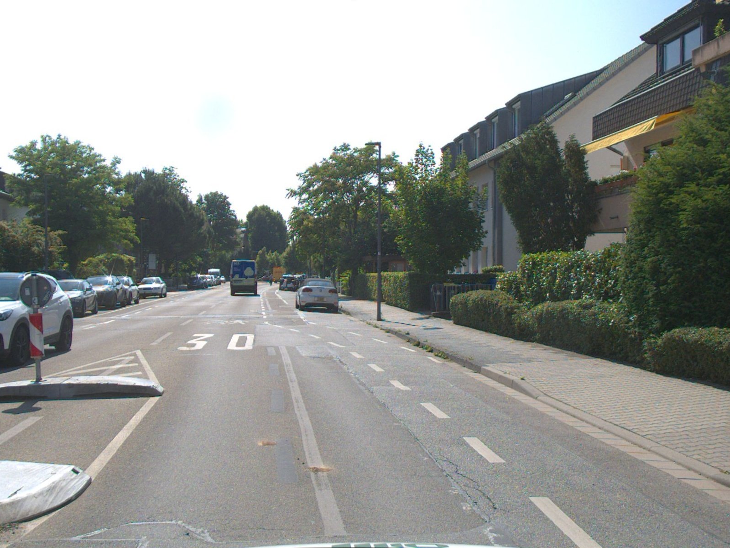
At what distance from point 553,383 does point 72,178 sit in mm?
45031

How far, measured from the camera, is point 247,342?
17.7 meters

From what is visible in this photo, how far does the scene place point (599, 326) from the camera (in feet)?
43.0

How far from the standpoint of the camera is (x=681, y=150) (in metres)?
12.1

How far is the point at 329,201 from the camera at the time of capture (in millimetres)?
55046

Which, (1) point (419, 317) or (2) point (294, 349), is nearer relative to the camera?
(2) point (294, 349)

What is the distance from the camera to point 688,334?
1046 cm

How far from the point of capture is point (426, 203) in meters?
30.8

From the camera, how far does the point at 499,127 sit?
38.0 metres

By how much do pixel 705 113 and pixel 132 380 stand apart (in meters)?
10.1

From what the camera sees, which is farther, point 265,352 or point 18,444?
point 265,352

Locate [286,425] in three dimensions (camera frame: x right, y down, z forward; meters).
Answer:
(-0.85, 1.57, 7.98)

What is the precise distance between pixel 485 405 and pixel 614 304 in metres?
5.44

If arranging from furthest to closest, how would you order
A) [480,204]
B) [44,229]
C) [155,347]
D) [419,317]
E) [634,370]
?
1. [44,229]
2. [480,204]
3. [419,317]
4. [155,347]
5. [634,370]

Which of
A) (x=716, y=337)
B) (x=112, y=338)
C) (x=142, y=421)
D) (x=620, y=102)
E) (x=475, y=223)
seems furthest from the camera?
(x=475, y=223)

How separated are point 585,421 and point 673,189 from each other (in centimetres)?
483

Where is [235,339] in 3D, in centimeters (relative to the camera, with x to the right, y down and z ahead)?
(-326, 159, 1851)

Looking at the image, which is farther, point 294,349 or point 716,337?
point 294,349

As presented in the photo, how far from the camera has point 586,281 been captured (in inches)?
608

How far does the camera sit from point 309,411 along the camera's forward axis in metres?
8.92

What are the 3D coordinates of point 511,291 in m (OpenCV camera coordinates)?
(4.13, 0.47, 20.86)

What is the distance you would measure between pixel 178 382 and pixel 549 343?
8365 millimetres

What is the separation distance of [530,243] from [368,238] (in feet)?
83.1
